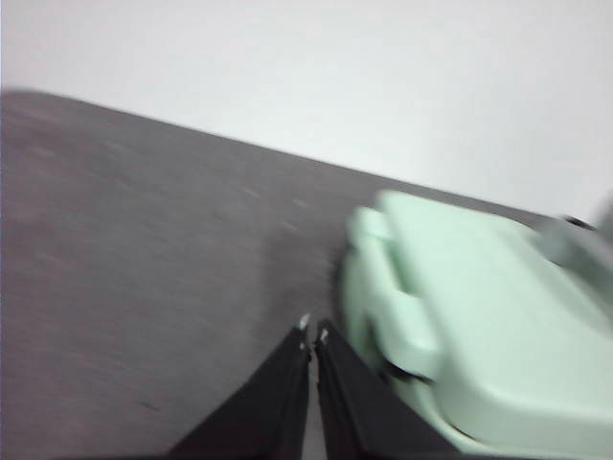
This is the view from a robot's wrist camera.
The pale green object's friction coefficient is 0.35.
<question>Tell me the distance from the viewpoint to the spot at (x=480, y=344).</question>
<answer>24 cm</answer>
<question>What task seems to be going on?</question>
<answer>The gripper seems to be approaching a rounded, pale green object.</answer>
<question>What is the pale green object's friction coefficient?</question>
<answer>0.35</answer>
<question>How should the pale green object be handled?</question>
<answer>Gently, by its protruding edge piece</answer>
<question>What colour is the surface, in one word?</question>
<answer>Grey</answer>
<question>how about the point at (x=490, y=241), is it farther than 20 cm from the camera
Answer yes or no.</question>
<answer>yes</answer>
